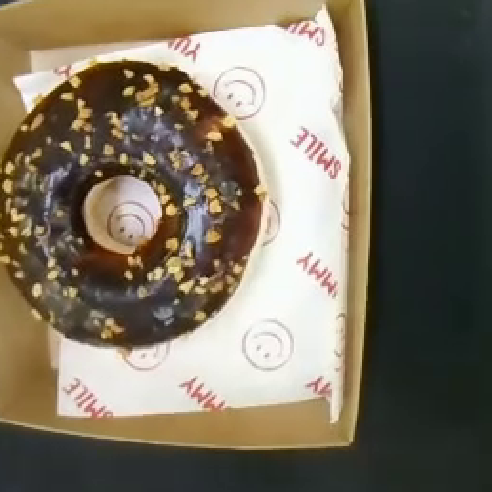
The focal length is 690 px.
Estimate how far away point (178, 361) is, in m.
0.240
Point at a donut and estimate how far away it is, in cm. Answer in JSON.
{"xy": [126, 119], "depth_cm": 20.5}
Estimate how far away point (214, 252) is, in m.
0.214
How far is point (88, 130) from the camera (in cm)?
20.7
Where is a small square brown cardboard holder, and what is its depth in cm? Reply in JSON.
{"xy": [161, 6], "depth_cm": 20.8}
